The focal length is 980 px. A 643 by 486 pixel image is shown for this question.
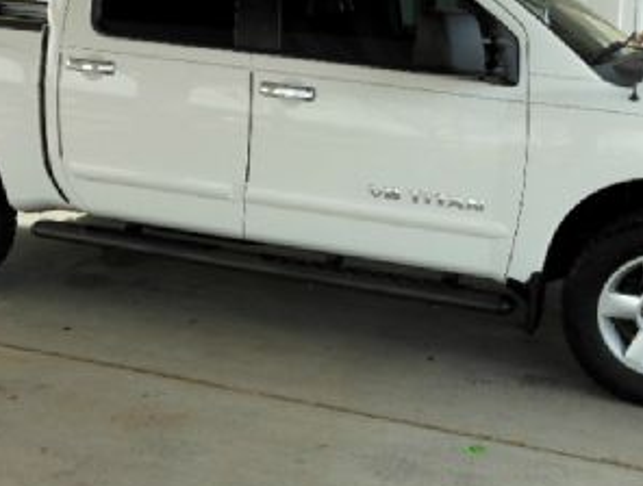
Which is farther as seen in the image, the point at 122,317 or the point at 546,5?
the point at 122,317

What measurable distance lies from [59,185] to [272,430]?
1.91 m

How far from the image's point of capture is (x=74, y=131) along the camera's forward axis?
503 cm

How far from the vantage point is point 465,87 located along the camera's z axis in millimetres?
4321

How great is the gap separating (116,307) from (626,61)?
304cm

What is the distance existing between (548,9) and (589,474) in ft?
6.86

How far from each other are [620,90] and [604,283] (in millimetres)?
846

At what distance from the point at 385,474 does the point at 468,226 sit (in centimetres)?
120

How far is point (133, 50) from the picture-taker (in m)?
4.86

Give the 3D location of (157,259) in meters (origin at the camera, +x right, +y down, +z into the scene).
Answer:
(-1.07, 0.10, 6.45)

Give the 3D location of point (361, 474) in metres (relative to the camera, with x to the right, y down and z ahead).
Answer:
(0.15, 0.88, 3.83)

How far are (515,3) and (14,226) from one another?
312 cm

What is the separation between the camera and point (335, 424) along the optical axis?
13.9 ft

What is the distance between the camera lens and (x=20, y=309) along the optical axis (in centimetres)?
549

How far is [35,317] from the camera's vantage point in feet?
17.6

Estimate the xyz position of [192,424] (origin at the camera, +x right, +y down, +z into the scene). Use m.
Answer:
(-0.54, 0.75, 4.20)

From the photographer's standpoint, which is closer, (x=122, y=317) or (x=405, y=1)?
(x=405, y=1)

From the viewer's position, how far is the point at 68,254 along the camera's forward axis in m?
6.50

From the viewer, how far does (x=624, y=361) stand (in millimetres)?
4386

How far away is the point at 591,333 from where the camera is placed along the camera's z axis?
173 inches
